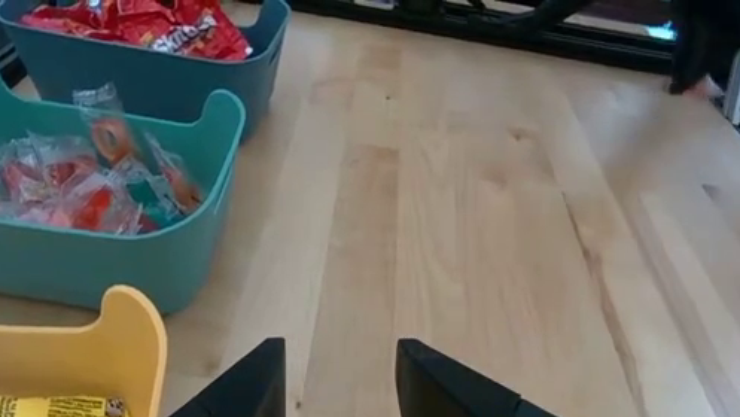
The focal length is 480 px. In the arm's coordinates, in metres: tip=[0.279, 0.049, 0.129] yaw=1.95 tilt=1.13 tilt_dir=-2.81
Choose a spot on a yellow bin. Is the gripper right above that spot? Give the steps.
Yellow bin: at (5, 358)
Where the gripper would land: below the image
Gap right in the image ≈ -0.133 m
Gap up in the image ≈ 0.055 m
Image right, in the arm's axes = (cos(yaw), sin(yaw)) = (cos(1.95), sin(1.95)) = (-0.370, 0.929)
Image up, in the arm's axes = (-sin(yaw), cos(yaw)) = (-0.929, -0.370)
Move = gap right * image right + gap up * image up = -0.133 * (-0.370, 0.929) + 0.055 * (-0.929, -0.370) = (-0.002, -0.144) m
Target = tip + move = (0.279, 0.049) + (-0.002, -0.144) = (0.277, -0.095) m
Length of the move = sqrt((-0.002)^2 + (-0.144)^2) = 0.144 m
Lined up (within 0.02 m)? 0.144 >= 0.02, so no
